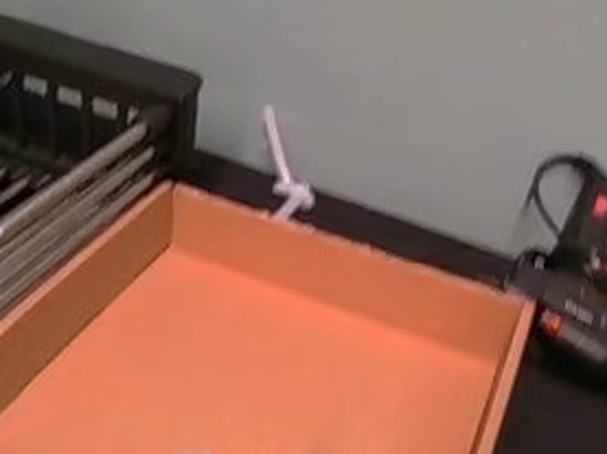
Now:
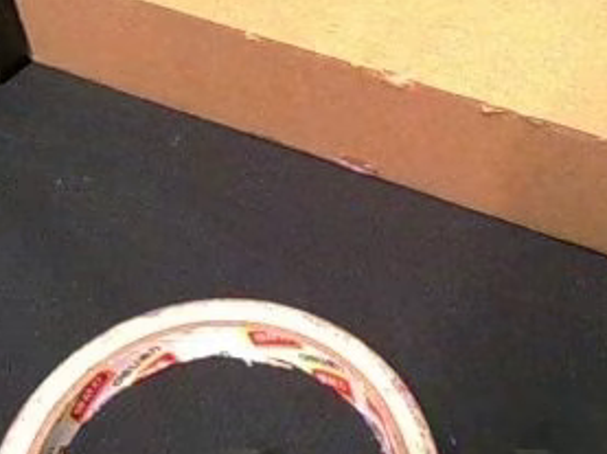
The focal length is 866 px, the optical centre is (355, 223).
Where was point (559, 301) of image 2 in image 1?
out of view
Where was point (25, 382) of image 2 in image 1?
out of view
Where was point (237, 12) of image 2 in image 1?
out of view
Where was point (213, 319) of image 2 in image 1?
out of view
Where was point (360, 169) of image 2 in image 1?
out of view
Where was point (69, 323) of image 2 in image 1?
out of view
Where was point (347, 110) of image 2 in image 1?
out of view
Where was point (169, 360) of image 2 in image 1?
out of view
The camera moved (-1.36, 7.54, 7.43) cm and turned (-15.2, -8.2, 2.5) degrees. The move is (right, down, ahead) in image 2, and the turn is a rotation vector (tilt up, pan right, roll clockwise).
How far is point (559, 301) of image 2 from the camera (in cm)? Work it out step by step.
In image 1: out of view, so can't triangulate
Estimated depth: about 22.0 cm
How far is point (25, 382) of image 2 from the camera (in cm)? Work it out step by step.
In image 1: out of view, so can't triangulate
Estimated depth: about 20.2 cm
